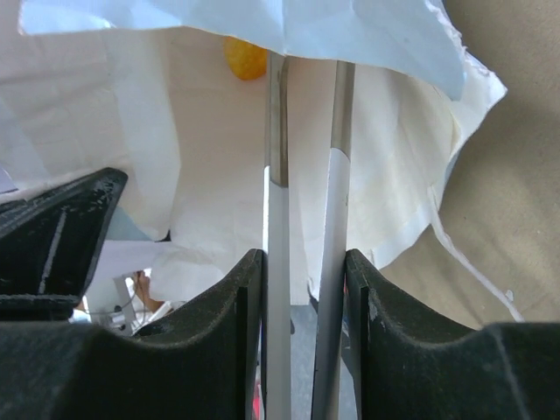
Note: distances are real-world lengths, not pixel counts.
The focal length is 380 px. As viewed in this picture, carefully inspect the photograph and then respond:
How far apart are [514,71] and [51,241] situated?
0.246m

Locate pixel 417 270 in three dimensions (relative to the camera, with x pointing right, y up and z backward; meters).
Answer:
(0.094, -0.042, -0.252)

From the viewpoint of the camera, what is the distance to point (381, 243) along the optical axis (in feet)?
0.730

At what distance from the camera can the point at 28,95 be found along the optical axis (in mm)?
173

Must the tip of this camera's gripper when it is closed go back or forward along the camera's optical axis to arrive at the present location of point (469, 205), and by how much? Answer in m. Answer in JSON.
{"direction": "forward", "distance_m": 0.049}

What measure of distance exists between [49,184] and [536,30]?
239 millimetres

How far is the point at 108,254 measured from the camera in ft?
3.498

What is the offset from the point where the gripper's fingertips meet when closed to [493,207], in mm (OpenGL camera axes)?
(98, 19, -34)

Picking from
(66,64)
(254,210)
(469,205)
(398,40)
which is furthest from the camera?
(254,210)

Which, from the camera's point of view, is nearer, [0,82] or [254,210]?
[0,82]

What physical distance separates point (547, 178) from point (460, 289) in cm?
8.8

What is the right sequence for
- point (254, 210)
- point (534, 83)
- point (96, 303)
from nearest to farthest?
point (534, 83)
point (254, 210)
point (96, 303)

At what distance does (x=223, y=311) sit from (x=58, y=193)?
15.9 cm

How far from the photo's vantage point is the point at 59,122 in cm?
18.8

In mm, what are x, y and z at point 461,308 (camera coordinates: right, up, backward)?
(109, -59, -218)

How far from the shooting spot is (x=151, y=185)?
23.5 cm

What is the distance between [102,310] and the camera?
125.0 centimetres

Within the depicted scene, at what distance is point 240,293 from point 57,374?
6.5cm

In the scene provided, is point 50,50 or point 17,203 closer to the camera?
point 50,50

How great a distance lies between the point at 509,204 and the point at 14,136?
235 millimetres

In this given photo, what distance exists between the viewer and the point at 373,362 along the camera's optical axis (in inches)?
2.99

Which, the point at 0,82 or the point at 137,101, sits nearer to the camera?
the point at 0,82

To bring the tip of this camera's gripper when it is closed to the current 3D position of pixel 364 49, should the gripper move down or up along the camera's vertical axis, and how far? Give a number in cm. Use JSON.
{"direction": "up", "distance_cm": 6.8}

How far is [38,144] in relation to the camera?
190 millimetres

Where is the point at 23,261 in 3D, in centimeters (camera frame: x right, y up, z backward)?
(-13.5, -2.7, -20.8)

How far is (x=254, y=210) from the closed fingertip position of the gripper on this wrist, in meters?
0.121

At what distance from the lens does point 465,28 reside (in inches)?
7.02
